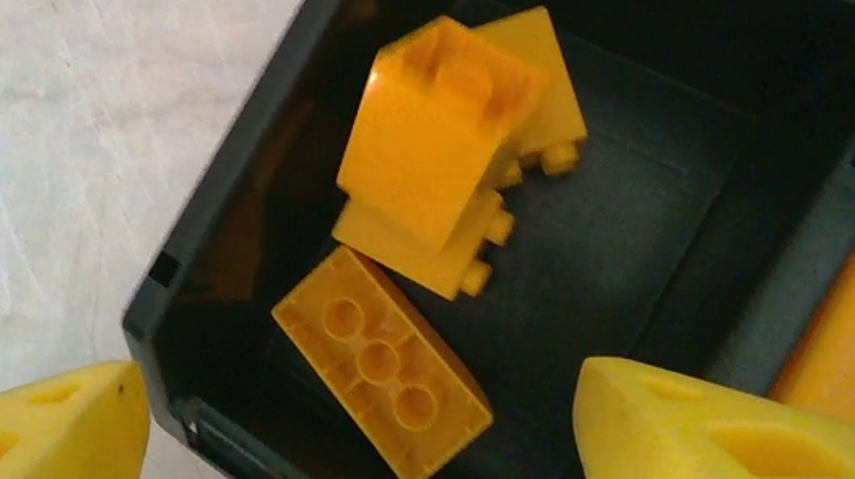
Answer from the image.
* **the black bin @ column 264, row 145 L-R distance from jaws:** 22 mm to the left.
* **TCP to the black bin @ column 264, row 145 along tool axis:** 66 mm.
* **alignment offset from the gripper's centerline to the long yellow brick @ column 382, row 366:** 8 mm to the right / 65 mm down.
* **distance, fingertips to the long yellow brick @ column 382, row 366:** 96 mm.
